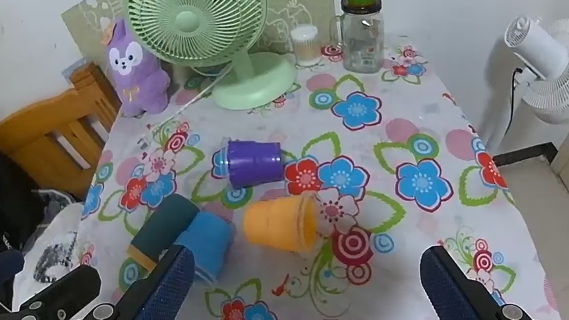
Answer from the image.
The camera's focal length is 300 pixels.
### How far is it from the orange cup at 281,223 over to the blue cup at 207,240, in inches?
3.7

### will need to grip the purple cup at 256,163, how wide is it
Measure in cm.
7.3

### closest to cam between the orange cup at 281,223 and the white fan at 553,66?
orange cup

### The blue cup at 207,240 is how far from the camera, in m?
0.331

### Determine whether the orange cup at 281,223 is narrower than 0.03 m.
No.

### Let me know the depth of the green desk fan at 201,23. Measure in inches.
14.3

